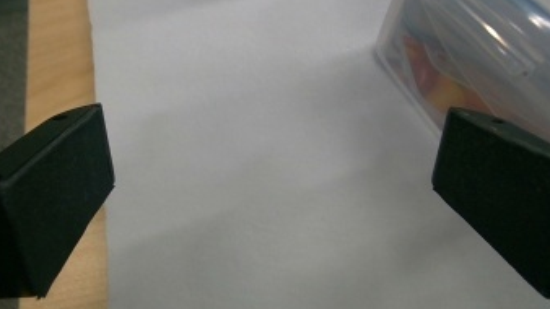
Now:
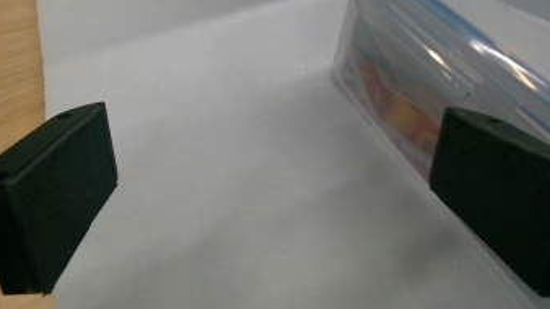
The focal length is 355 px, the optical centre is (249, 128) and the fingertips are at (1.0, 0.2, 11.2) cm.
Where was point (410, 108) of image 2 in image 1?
[457, 87]
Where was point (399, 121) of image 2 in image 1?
[443, 101]
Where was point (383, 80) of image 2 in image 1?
[430, 59]
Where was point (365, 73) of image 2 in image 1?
[411, 52]
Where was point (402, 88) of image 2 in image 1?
[451, 67]
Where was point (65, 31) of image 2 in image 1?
out of view
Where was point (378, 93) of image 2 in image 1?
[423, 72]
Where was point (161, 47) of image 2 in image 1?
[205, 19]
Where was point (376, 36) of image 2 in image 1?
[429, 13]
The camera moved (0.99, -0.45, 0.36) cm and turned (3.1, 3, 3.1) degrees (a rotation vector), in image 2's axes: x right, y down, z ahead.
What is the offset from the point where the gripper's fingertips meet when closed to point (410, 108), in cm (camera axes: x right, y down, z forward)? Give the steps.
In image 1: (457, 87)
Lens distortion: small
Without the rotation = (457, 87) rotated by (-3.1, -3, -3.1) degrees = (430, 97)
Disparity in x = 430 − 410 = 20 px
Pixels from centre = 430 − 249 = 181 px
Depth = (focal length × move right − pixels from centre × move ahead) / disparity = (355 × 0.99 − 181 × 0.36) / 20 = (351.45 − 65.16) / 20 = 286.29 / 20 = 14.3 cm
Right of the camera = (x − centre x) × depth / focal length = (410 − 249) × 14.3 / 355 = 6.5 cm
Down from the camera = (y − centre y) × depth / focal length = (108 − 128) × 14.3 / 355 = -0.8 cm
From the fingertips = (right, down, depth) − fingertips = (6.5, -0.8, 14.3) − (1.0, 0.2, 11.2) = (5.5, -1.0, 3.1) cm
Is that point where the fingertips would close? no
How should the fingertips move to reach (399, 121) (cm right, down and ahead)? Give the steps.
In image 1: (443, 101)
Lens distortion: small
Without the rotation = (443, 101) rotated by (-3.1, -3, -3.1) degrees = (418, 111)
Disparity in x = 418 − 399 = 19 px
Pixels from centre = 418 − 249 = 169 px
Depth = (focal length × move right − pixels from centre × move ahead) / disparity = (355 × 0.99 − 169 × 0.36) / 19 = (351.45 − 60.84) / 19 = 290.61 / 19 = 15.3 cm
Right of the camera = (x − centre x) × depth / focal length = (399 − 249) × 15.3 / 355 = 6.5 cm
Down from the camera = (y − centre y) × depth / focal length = (121 − 128) × 15.3 / 355 = -0.3 cm
From the fingertips = (right, down, depth) − fingertips = (6.5, -0.3, 15.3) − (1.0, 0.2, 11.2) = (5.5, -0.5, 4.1) cm
Is that point where the fingertips would close? no
